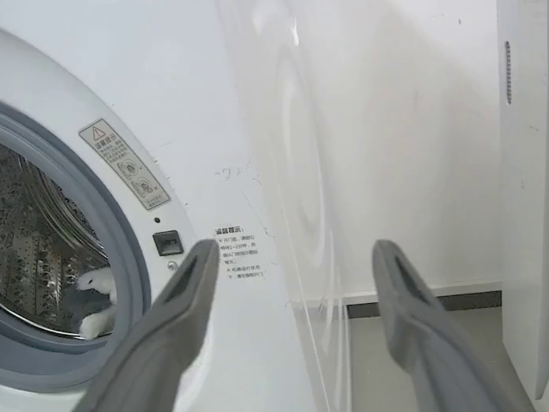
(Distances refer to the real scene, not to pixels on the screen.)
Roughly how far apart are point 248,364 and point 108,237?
170 millimetres

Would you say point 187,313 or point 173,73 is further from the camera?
point 173,73

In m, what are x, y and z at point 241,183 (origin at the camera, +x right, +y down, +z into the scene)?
(-0.024, -0.017, 0.290)

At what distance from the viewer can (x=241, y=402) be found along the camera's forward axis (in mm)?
373

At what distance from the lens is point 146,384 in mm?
67

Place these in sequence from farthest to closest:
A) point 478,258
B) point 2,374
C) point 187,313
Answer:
point 478,258 > point 2,374 > point 187,313

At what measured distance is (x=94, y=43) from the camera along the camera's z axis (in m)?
0.272

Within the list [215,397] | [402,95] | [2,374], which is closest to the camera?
[215,397]

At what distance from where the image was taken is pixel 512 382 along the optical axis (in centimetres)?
64.9

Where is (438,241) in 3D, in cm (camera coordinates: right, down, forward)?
(35.8, 7.8, 83.3)

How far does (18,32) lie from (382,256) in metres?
0.302

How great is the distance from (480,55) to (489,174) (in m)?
0.224

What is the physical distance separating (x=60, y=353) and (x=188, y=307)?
51.9 cm

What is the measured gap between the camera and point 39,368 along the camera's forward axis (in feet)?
1.507

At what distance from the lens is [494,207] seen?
778 millimetres

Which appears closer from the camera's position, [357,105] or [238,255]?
[238,255]

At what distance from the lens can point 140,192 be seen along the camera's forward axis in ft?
1.082

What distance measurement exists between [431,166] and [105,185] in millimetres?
643

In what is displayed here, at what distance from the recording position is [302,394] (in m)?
0.357

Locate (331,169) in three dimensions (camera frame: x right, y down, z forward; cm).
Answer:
(12.1, -7.7, 82.2)

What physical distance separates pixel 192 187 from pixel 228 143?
1.78 inches

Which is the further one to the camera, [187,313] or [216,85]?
[216,85]

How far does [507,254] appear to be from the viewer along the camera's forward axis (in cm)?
62.1
